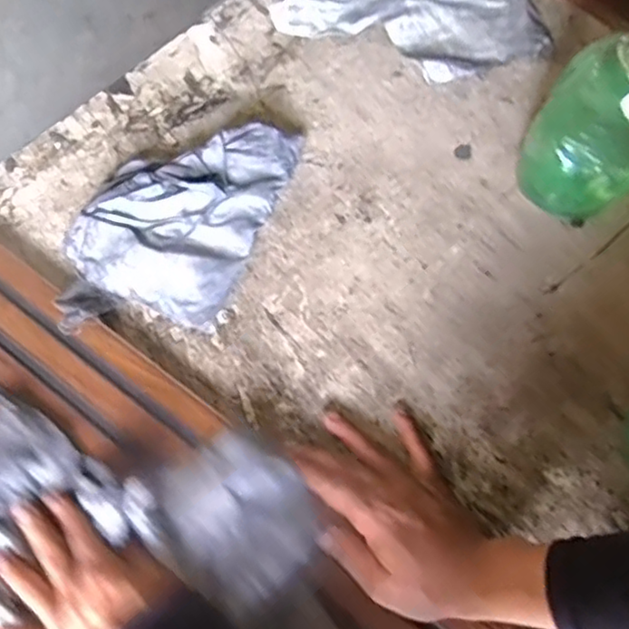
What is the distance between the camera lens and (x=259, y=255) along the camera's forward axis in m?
0.539

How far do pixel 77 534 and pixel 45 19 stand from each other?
181.9 centimetres

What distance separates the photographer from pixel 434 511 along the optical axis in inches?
16.70

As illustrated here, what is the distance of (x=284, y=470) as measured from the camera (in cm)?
43.7

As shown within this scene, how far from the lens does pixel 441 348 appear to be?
507 mm

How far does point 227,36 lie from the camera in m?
0.625

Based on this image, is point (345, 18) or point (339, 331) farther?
point (345, 18)

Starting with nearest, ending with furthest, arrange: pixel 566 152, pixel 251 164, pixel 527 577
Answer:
pixel 527 577 → pixel 566 152 → pixel 251 164

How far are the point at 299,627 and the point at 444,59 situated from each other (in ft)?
1.638

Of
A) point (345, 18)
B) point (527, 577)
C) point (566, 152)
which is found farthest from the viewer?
point (345, 18)

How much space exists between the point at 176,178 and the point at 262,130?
0.085 m

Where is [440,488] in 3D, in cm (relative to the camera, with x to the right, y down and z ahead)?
(8.9, 12.3, 45.2)

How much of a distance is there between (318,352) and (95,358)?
173 mm

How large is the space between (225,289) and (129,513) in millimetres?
187

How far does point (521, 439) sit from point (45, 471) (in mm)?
348

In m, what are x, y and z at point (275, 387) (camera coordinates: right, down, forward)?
(-0.030, 0.057, 0.498)

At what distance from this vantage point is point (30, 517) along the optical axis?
444 millimetres

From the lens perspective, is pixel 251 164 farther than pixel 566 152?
Yes

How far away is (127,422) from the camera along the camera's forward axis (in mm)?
475

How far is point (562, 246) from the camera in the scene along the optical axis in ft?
1.750

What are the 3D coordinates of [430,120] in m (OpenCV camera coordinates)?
(0.105, -0.174, 0.582)

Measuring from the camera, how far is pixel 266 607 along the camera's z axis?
1.352 feet

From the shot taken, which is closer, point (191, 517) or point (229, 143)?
point (191, 517)
